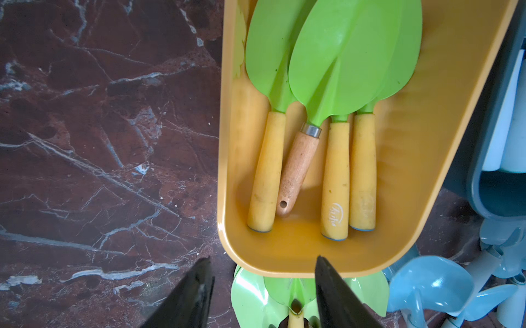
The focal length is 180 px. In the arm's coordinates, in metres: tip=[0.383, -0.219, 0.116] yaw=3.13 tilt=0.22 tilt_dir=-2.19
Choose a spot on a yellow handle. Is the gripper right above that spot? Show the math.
Yellow handle: pixel (335, 194)
Spot straight below the gripper: (251, 198)
Gap right in the image ≈ 0.073 m
Gap up in the image ≈ 0.004 m
Image right, in the arm's axes = (cos(yaw), sin(yaw)) = (cos(3.13), sin(3.13)) = (-1.000, 0.012)
Image up, in the arm's axes = (-sin(yaw), cos(yaw)) = (-0.012, -1.000)
Move = gap right × image right + gap up × image up = 0.073 × (-1.000, 0.012) + 0.004 × (-0.012, -1.000) = (-0.073, -0.003) m
New position = tip + move = (0.383, -0.219) + (-0.073, -0.003) = (0.310, -0.222) m
Length of the move = √((-0.073)² + (-0.003)²) = 0.073 m
Lined up (within 0.02 m)? 0.073 ≥ 0.02, so no
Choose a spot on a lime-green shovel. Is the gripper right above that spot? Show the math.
Lime-green shovel: pixel (278, 17)
Spot straight below the gripper: (251, 198)
Gap right in the image ≈ 0.022 m
Gap up in the image ≈ 0.134 m
Image right, in the arm's axes = (cos(yaw), sin(yaw)) = (cos(3.13), sin(3.13)) = (-1.000, 0.012)
Image up, in the arm's axes = (-sin(yaw), cos(yaw)) = (-0.012, -1.000)
Move = gap right × image right + gap up × image up = 0.022 × (-1.000, 0.012) + 0.134 × (-0.012, -1.000) = (-0.024, -0.134) m
New position = tip + move = (0.383, -0.219) + (-0.024, -0.134) = (0.359, -0.353) m
Length of the move = √((-0.024)² + (-0.134)²) = 0.136 m
Lined up (within 0.02 m)? 0.136 ≥ 0.02, so no
